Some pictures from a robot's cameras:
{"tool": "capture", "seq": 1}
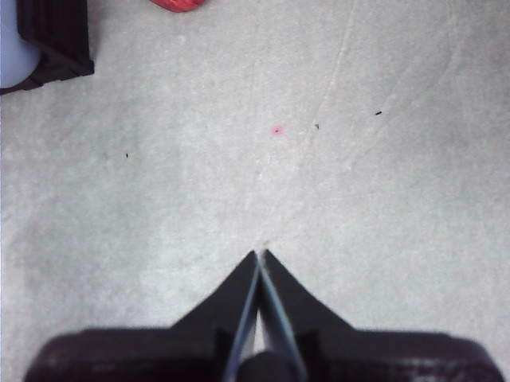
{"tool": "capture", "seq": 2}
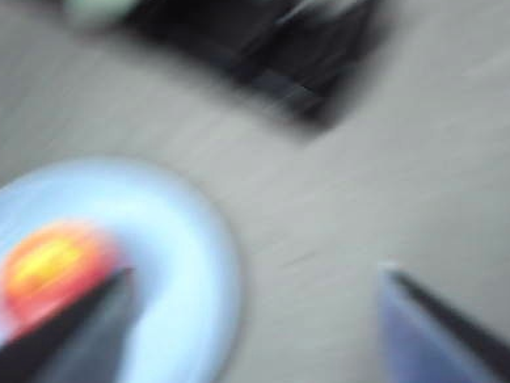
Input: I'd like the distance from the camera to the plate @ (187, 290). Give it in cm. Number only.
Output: 40.8
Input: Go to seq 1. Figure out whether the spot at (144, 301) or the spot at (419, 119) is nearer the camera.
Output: spot at (419, 119)
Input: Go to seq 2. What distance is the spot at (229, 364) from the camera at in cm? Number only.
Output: 38.9
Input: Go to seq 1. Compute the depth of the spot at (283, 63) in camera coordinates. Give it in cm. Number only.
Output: 33.6
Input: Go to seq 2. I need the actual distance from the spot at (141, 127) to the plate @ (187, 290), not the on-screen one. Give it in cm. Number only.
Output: 14.0
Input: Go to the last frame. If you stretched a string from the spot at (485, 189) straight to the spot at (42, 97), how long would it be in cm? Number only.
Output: 35.7
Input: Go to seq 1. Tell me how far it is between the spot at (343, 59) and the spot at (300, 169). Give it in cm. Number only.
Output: 10.5
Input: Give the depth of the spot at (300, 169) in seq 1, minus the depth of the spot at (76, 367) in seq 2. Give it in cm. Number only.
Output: 22.9
